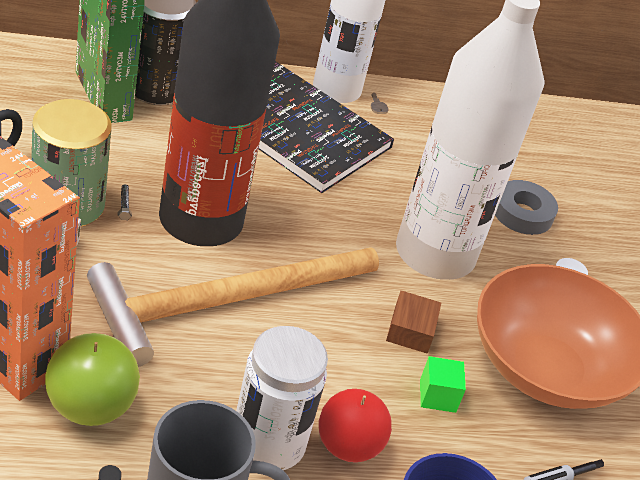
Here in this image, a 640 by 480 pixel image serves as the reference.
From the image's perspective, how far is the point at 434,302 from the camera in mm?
1184

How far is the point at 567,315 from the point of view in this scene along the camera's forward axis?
48.01 inches

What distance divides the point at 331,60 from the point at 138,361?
0.484 meters

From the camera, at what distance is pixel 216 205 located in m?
1.180

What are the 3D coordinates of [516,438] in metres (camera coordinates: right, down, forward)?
(0.181, 0.182, 1.109)

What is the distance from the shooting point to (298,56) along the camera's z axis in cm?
163.6

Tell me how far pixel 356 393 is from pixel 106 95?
0.469 metres

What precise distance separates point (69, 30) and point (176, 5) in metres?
0.331

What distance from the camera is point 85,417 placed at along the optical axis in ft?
3.269

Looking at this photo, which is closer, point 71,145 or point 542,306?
point 71,145

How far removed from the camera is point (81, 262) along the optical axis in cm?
116.9

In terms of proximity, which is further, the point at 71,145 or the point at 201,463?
the point at 71,145

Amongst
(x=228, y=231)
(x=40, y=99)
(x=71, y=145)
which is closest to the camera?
(x=71, y=145)

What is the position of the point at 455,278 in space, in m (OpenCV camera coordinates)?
(0.140, 0.040, 1.250)

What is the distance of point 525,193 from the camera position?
1.351 m

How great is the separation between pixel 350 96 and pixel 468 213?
1.016 ft

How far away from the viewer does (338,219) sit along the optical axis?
50.58 inches

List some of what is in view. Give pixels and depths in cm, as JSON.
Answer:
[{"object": "hammer", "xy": [211, 293], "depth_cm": 113.9}, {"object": "block", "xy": [414, 322], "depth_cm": 115.8}]
